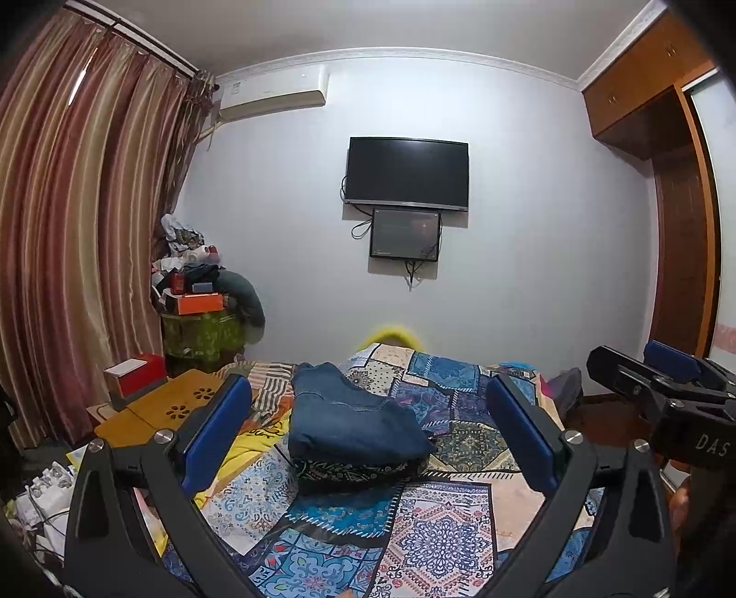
Camera-to-yellow cloth at pixel <258, 441> range?
Answer:
About 0.52 metres.
What distance is the air conditioner at pixel <272, 95> from the camera at?
Answer:
About 1.52 metres.
Between the red-and-white box at pixel <136, 375> and the dark patterned garment at pixel <354, 474>, what's closest to the camera?
Answer:
The dark patterned garment.
how far is the wooden lap desk at pixel <169, 405> from the spot at <548, 204> in real life
Answer:
About 2.19 metres.
Find the distance between the smaller screen at pixel <405, 234> and the camera.
Answer:
About 1.58 metres.
At what distance from the camera does the wooden lap desk at pixel <169, 405> appear?
Answer:
About 0.67 metres.
